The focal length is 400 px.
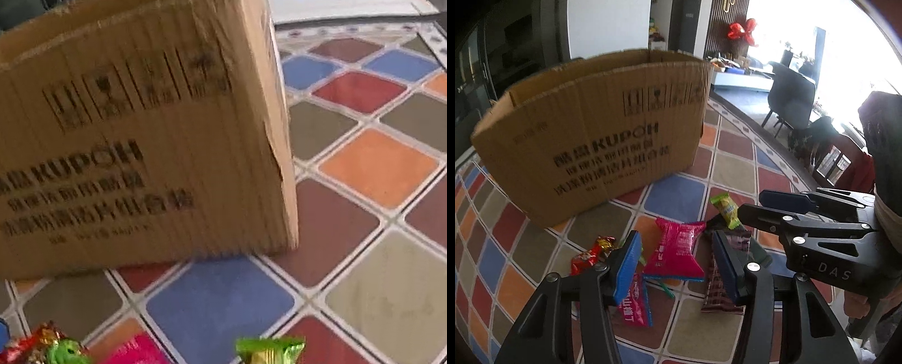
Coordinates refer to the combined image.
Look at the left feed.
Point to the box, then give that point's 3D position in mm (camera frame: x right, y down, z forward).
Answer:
(101, 148), at (-57, -17, 185)

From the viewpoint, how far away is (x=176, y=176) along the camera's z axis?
7.61 inches

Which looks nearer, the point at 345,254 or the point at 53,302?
the point at 345,254

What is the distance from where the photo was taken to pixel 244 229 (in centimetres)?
21.5

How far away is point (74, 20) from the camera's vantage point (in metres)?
0.281

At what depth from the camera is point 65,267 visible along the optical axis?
253 millimetres

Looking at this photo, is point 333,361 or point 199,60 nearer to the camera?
point 199,60

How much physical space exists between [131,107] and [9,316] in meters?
0.191

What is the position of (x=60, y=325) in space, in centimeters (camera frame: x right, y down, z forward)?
(-10.8, 8.9, 23.4)

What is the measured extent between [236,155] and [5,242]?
0.170 meters

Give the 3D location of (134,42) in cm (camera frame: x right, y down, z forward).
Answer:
(-3.4, -5.6, 14.9)

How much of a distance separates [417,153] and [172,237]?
182 millimetres

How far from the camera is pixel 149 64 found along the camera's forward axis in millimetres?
155

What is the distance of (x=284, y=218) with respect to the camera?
0.682 ft

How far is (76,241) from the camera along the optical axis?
0.765 ft

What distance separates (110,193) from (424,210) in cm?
18.5

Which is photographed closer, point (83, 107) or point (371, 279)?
point (83, 107)

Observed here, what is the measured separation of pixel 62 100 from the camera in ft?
0.547
